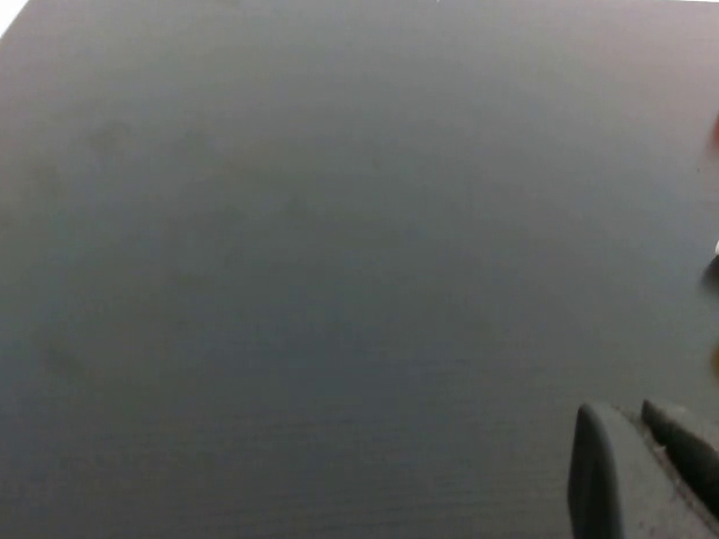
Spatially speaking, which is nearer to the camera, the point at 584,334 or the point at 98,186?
the point at 584,334

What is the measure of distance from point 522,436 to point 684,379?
0.212 feet

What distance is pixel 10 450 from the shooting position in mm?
200

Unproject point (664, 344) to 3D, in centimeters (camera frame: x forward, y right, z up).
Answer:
(24.9, 10.8, -2.7)

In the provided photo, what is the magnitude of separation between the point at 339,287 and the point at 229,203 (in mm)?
71

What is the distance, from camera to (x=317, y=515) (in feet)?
0.626

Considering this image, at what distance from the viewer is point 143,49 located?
0.420 meters

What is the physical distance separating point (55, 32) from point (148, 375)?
0.294 meters

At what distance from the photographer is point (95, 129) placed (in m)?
0.342

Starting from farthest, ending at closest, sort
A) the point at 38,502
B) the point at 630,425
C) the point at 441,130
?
1. the point at 441,130
2. the point at 38,502
3. the point at 630,425

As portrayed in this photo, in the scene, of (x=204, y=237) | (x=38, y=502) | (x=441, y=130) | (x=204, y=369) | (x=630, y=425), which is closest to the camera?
(x=630, y=425)

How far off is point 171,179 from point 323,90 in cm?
11.9

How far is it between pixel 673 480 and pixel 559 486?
0.122 meters

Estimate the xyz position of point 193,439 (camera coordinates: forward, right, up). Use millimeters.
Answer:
(207, -49, -50)

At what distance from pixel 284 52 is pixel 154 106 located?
0.102 metres

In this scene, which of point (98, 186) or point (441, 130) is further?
point (441, 130)

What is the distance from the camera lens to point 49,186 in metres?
0.302

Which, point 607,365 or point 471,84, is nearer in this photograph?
point 607,365

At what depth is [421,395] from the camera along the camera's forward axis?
22.5 centimetres

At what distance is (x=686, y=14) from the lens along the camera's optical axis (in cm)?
54.1

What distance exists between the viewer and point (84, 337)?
23.5cm

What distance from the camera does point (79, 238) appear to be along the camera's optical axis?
276 millimetres

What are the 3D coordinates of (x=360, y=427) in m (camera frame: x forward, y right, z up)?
(0.214, 0.000, -0.048)
